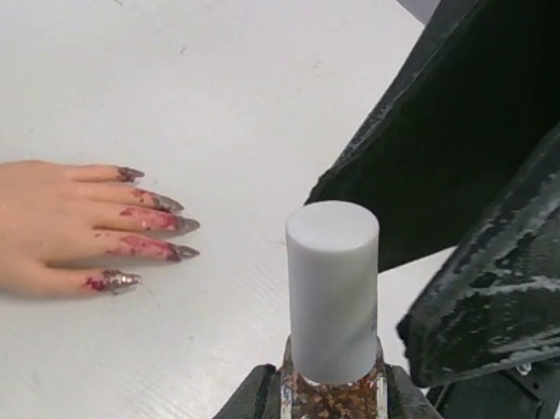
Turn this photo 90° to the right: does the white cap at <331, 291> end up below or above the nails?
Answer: below
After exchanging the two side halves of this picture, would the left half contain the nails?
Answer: no
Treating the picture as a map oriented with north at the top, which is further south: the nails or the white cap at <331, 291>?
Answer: the white cap
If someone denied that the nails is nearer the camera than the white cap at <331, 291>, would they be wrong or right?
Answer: right
